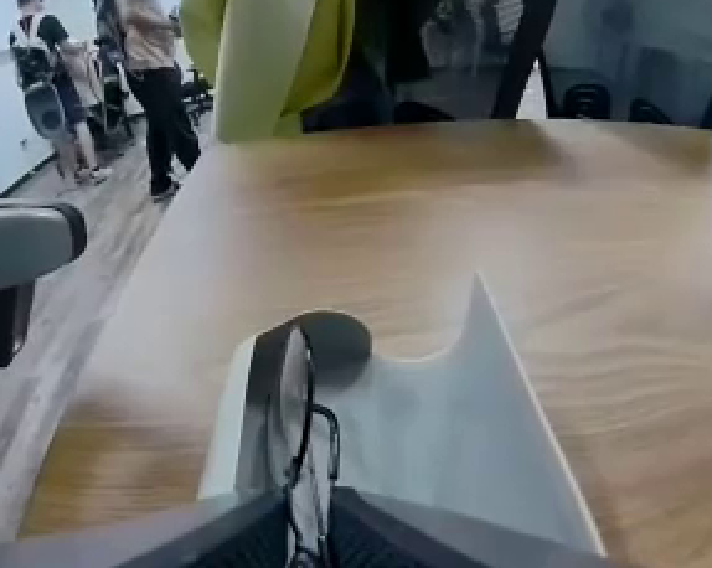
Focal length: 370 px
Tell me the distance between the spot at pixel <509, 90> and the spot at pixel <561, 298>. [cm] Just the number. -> 44.2
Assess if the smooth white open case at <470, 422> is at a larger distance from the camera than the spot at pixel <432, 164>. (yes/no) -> no
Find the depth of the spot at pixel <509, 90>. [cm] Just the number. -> 51.2
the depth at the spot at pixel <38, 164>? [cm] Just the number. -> 315.7
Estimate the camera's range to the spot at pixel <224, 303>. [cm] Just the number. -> 21.2
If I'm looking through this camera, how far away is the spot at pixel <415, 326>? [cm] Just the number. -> 19.0
